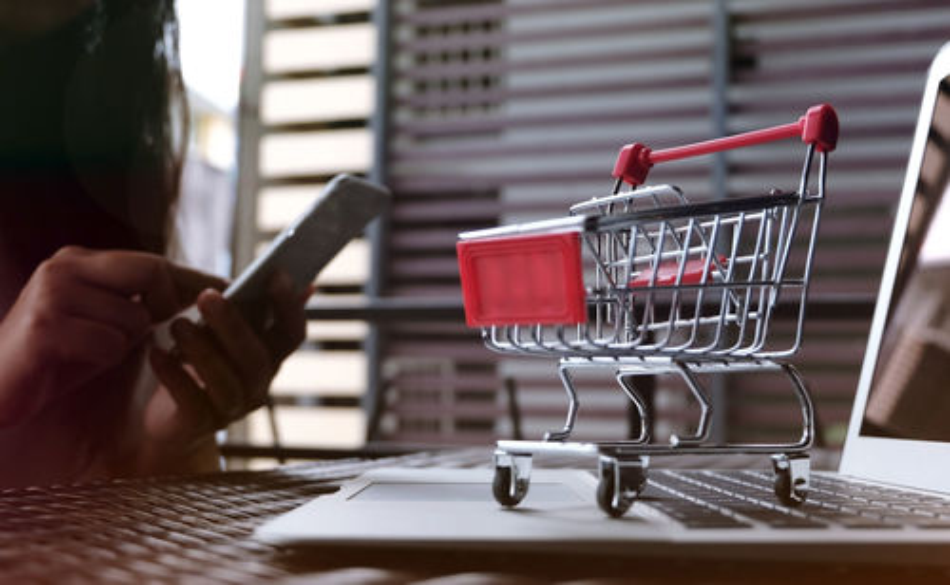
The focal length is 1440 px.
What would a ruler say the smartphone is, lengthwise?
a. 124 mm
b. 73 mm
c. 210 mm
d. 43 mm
a
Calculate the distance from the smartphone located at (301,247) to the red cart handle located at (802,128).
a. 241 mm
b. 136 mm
a
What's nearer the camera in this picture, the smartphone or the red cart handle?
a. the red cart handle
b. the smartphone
a
